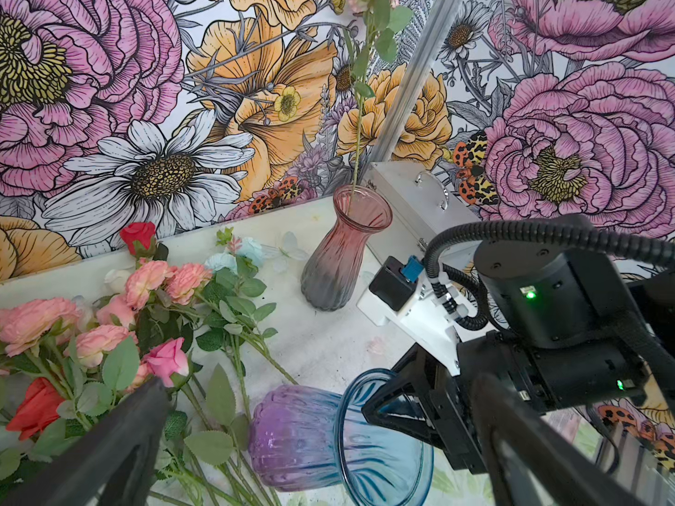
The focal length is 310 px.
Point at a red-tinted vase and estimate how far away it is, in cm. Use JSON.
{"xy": [331, 269], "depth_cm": 54.0}
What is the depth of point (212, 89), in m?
0.500
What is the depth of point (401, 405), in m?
0.286
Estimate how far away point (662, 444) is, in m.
0.568
